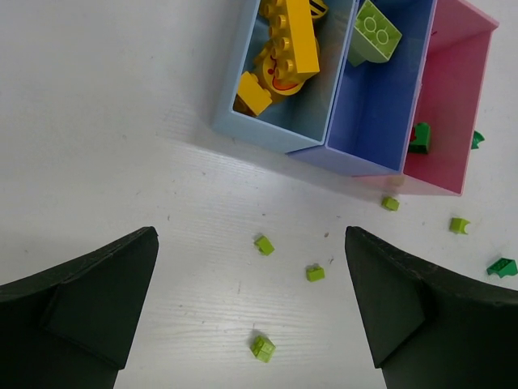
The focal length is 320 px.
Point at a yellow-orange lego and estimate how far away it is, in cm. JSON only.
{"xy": [292, 32], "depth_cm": 22.7}
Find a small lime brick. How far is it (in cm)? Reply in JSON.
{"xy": [263, 348], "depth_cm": 28.4}
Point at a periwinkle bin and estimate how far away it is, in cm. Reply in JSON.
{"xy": [367, 137], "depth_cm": 30.5}
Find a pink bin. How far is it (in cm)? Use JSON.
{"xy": [463, 30], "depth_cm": 30.3}
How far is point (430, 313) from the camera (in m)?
0.075
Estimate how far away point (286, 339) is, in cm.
30.6
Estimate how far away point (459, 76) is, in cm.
31.2
